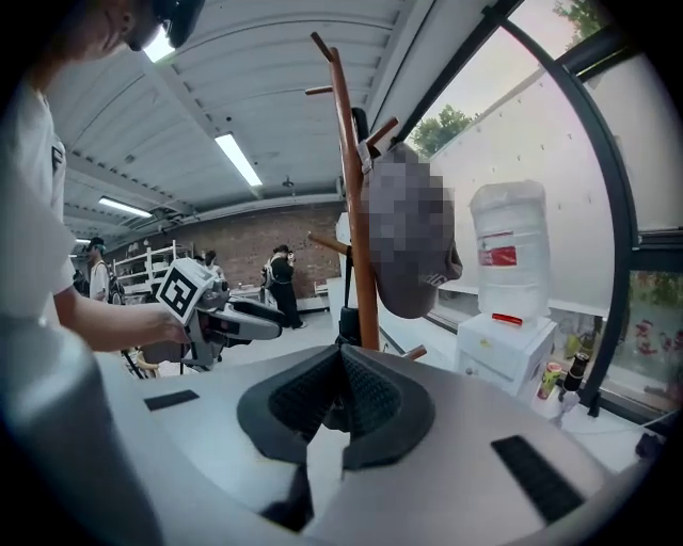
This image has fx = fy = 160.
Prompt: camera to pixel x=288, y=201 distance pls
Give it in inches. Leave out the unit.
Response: 125.9

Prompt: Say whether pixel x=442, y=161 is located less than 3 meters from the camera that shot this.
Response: yes

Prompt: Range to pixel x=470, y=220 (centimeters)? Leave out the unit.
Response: 100.6

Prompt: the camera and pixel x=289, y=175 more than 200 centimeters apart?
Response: yes

